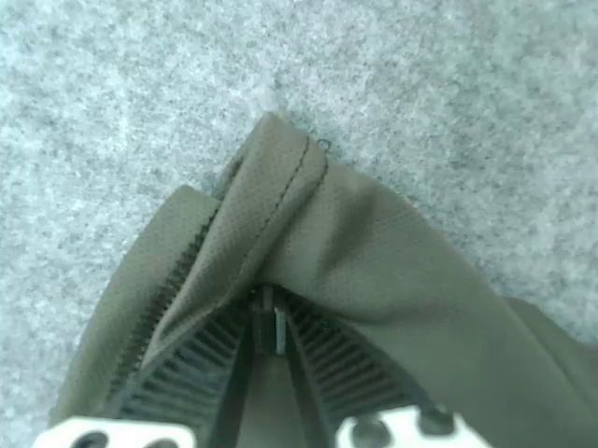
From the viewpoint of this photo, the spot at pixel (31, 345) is 5.6 inches away.
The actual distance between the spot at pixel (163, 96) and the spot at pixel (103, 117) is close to 0.8 inches.
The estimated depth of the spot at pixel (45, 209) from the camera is 5.3 inches.
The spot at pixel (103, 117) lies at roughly 5.2 inches from the camera.
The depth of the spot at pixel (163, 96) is 5.2 inches.
